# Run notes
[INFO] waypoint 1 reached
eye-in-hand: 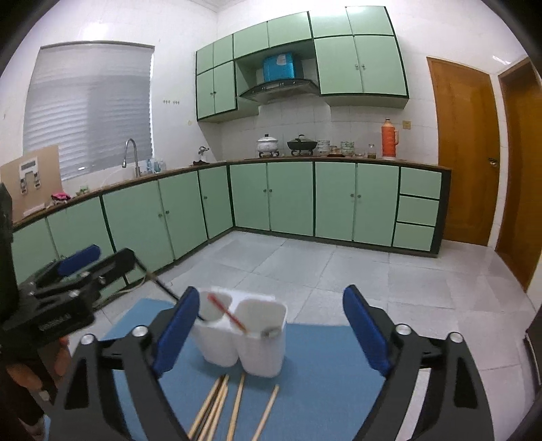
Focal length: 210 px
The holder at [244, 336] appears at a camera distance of 0.23 m.
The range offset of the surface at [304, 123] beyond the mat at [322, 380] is 1.84 m.
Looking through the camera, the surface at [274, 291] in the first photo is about 1.29 m away.
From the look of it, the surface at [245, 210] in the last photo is 2.21 m from the camera.
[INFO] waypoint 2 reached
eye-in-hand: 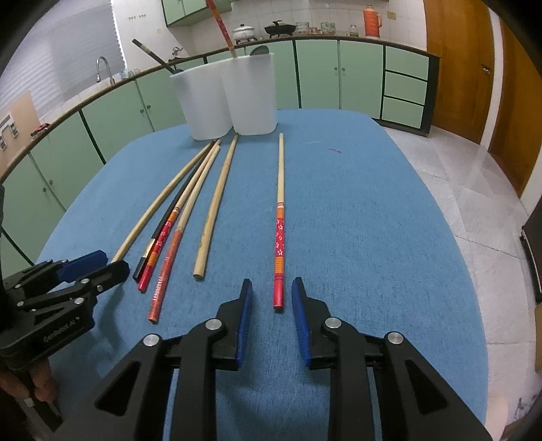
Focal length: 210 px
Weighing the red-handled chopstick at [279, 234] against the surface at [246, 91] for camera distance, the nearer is the red-handled chopstick at [279, 234].
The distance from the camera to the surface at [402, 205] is 0.16 m.
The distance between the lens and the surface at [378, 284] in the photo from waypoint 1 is 1.24 m.
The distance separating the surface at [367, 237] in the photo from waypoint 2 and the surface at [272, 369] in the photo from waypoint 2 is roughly 0.11 m.
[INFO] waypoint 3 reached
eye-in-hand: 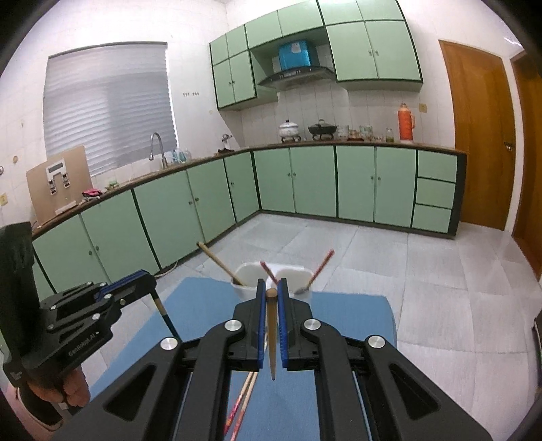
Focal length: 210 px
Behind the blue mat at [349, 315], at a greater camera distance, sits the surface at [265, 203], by 2.00 m.
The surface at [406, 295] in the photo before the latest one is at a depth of 0.11 m.
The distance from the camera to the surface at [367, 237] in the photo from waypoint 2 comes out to 0.14 m.
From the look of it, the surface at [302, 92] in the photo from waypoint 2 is 1.53 m from the camera.
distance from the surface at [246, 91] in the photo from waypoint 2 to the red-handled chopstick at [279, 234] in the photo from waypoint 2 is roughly 0.21 m
